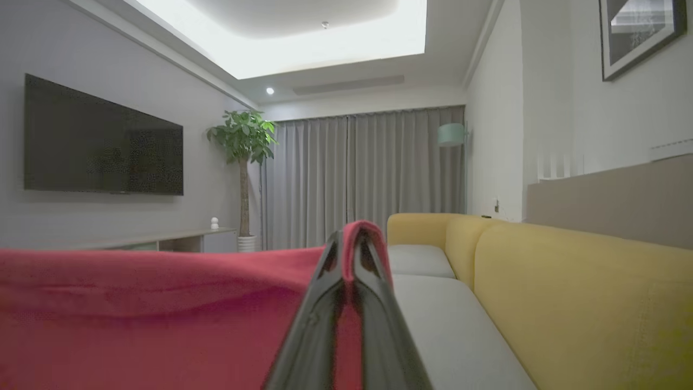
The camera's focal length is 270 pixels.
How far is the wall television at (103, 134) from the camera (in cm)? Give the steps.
Physical span: about 70.8 cm
Edge pixels: (101, 193), (105, 100)
Span in pixels = sqrt((105 - 101)^2 + (193 - 100)^2) = 93 px
Depth = focal length * physical span / span in pixels = 270 * 70.8 / 93 = 205.5 cm
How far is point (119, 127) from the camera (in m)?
2.06
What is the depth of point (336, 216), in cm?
382.9
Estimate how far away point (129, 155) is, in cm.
214.2
